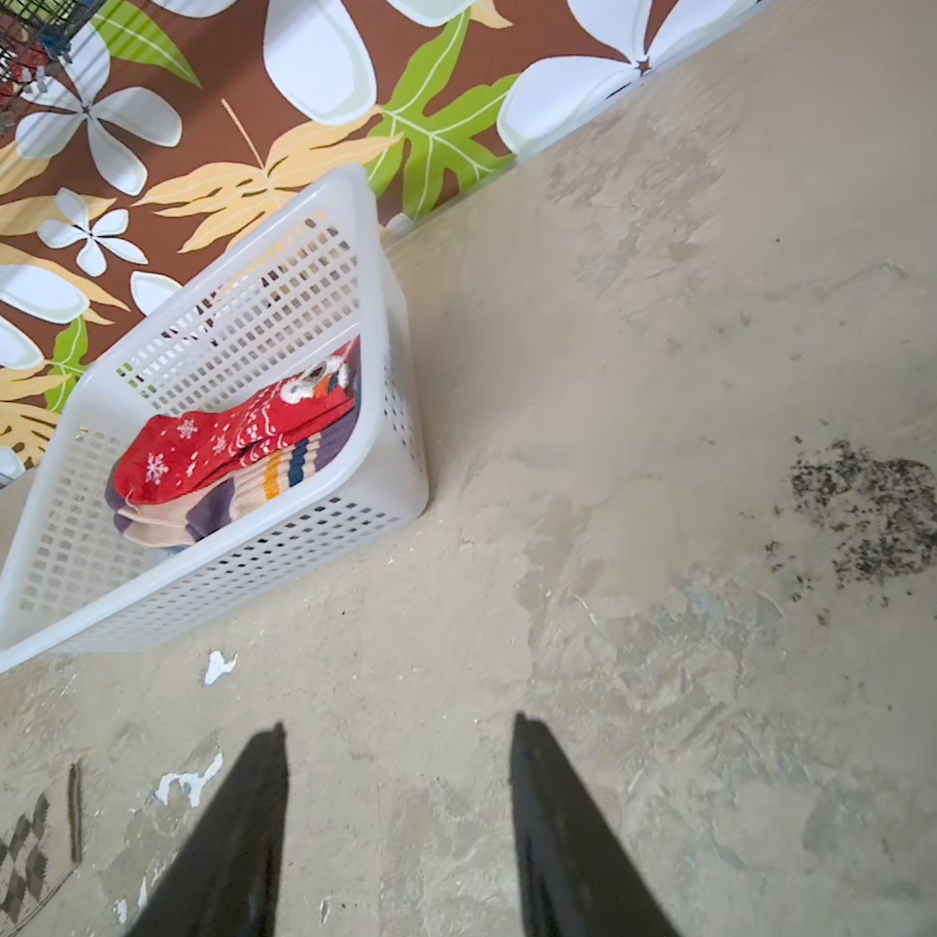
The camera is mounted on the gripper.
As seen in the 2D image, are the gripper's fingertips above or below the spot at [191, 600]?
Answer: below
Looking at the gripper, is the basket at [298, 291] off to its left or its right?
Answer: left
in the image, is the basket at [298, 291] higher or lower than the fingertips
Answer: higher
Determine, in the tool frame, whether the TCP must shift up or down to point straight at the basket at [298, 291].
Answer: down
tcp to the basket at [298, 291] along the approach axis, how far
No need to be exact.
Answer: ~44 centimetres
